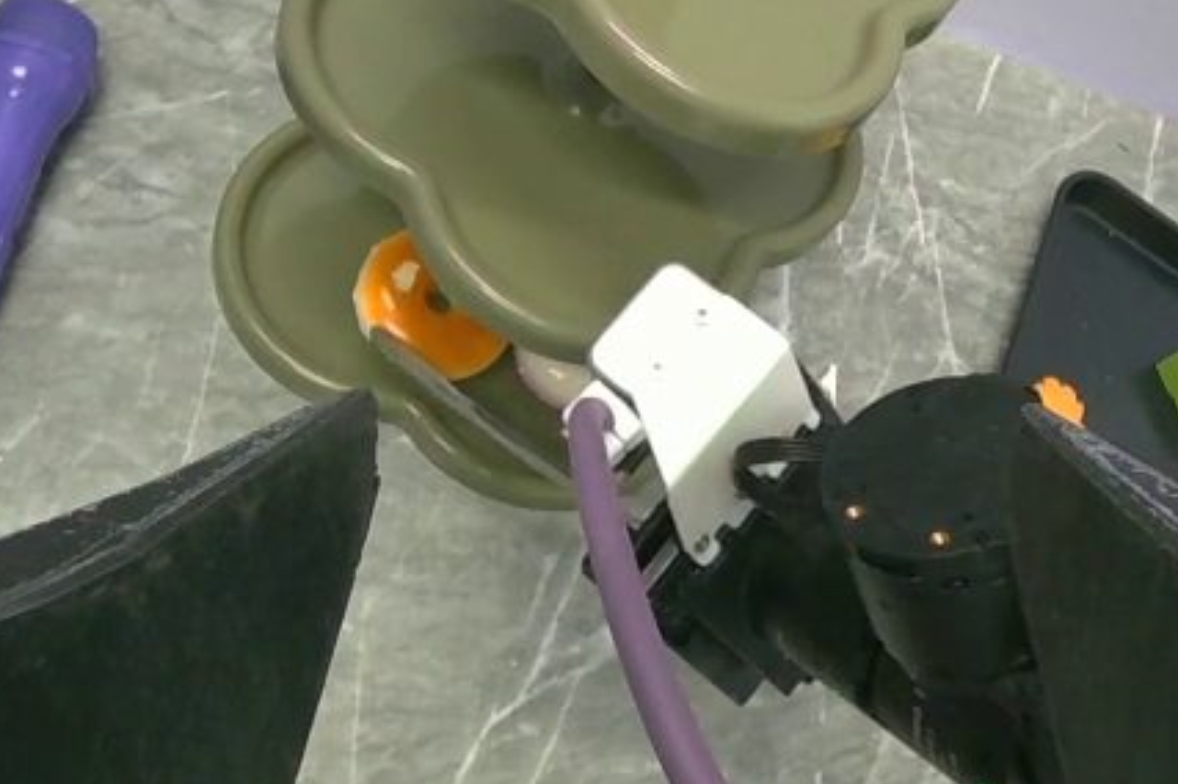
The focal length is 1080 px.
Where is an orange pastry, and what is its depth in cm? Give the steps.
Location: (398, 299)
Edges: (365, 259), (469, 377)
Apparent span = √((469 − 365)² + (377 − 259)²) = 157 px
True span ≈ 7.1 cm
Distance from the camera = focal length × true span ÷ apparent span = 1080 × 7.1 ÷ 157 = 48.8 cm
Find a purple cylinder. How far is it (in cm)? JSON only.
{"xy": [31, 53], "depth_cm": 46.1}
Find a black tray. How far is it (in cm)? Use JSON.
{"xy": [1129, 288], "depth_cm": 74.1}
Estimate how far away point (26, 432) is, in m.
0.443
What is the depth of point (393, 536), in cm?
48.5
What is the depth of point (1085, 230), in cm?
74.5
